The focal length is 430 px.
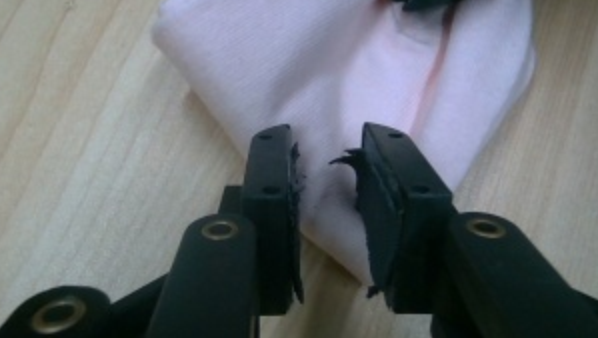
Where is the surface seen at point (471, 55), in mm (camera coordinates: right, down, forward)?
(45, -30, 113)

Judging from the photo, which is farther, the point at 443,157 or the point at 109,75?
the point at 109,75

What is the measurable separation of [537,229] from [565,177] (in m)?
0.018

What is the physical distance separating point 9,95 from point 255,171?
0.298 feet

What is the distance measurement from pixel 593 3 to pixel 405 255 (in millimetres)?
120

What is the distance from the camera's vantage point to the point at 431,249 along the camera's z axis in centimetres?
7.2

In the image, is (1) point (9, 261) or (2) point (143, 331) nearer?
(2) point (143, 331)

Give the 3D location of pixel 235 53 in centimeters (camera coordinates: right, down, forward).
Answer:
(-1.4, -2.6, 9.7)

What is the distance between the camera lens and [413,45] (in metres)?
0.110

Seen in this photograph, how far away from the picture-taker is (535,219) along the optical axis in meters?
0.114

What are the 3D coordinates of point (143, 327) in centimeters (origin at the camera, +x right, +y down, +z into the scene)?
(-2.2, 2.2, 6.1)

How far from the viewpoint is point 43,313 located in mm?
55

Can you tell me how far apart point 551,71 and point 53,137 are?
0.475 feet

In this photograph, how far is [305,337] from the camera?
0.103 metres

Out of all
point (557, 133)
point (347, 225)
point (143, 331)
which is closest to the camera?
point (143, 331)

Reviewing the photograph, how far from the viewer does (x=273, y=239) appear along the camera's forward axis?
71mm

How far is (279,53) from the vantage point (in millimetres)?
100

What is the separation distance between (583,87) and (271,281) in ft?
0.368

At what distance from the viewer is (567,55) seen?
0.429ft

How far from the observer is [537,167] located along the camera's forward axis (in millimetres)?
119

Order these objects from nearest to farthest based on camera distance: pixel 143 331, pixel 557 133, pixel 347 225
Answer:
pixel 143 331
pixel 347 225
pixel 557 133

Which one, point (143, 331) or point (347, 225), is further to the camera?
point (347, 225)

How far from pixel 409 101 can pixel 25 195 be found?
0.336 ft
